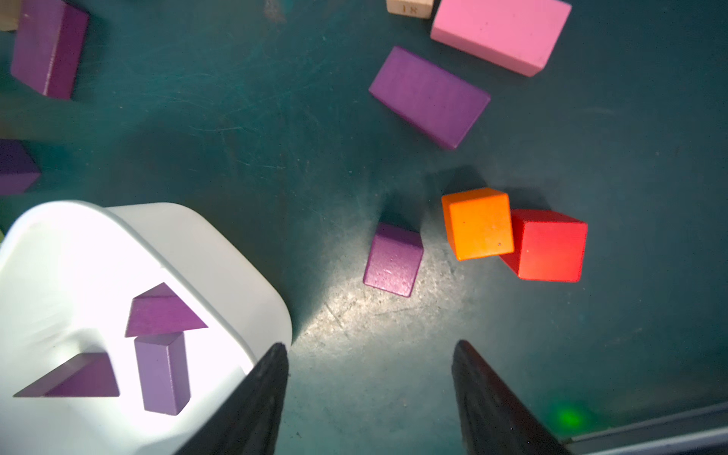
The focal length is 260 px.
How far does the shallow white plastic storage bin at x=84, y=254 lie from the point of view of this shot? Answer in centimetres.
17.1 cm
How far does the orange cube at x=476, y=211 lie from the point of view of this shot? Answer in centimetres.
13.2 cm
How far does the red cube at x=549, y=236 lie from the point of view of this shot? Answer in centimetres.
12.8 cm
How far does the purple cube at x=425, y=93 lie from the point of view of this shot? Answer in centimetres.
13.7 cm
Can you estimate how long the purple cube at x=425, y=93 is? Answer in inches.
2.4 in
